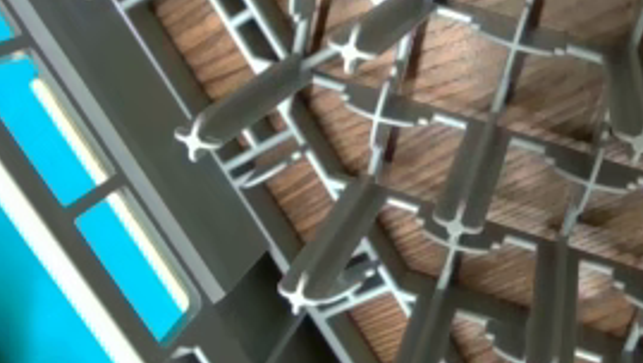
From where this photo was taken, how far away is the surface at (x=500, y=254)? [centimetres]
It's roughly 29.9cm from the lens.
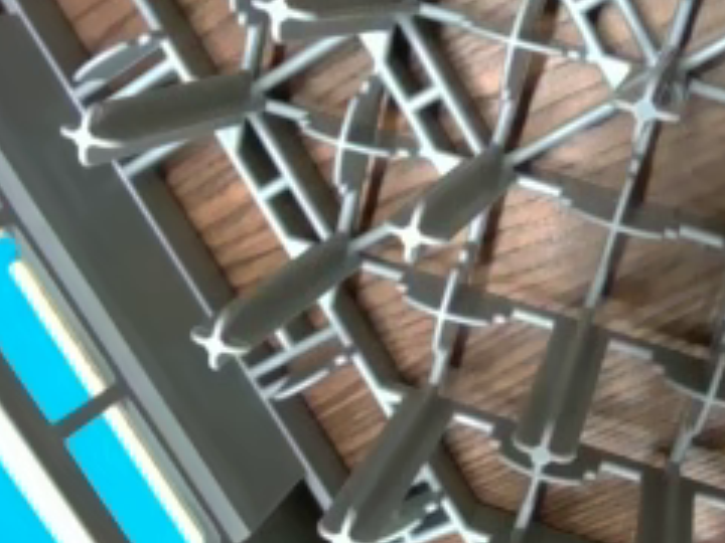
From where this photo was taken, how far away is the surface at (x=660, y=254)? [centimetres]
It's roughly 26.9cm from the lens.
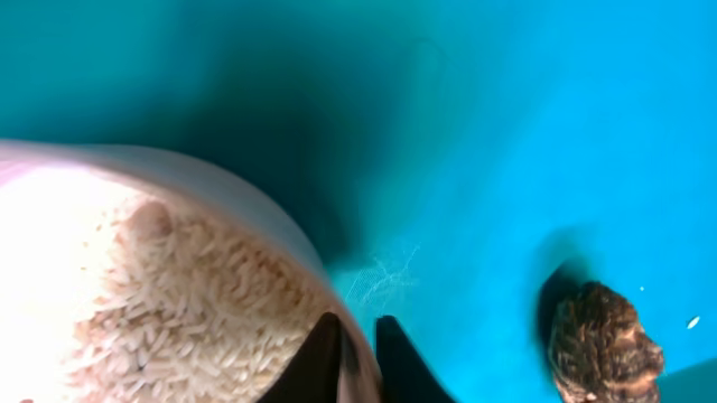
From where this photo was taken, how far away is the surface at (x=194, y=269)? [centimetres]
It's roughly 9.3cm from the lens.
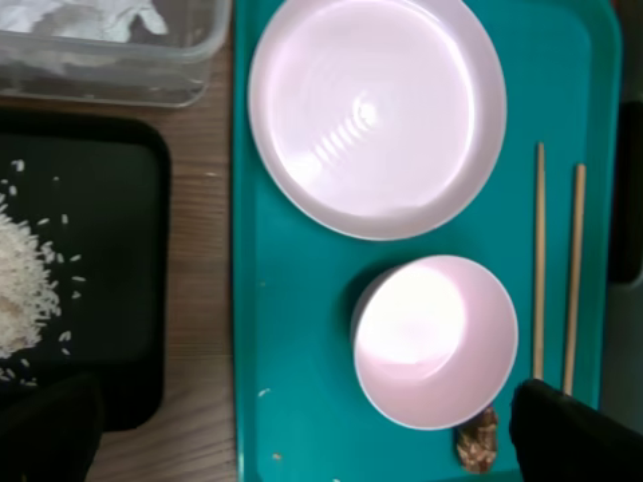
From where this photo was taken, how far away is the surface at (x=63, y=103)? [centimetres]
It's roughly 26.5cm from the lens.
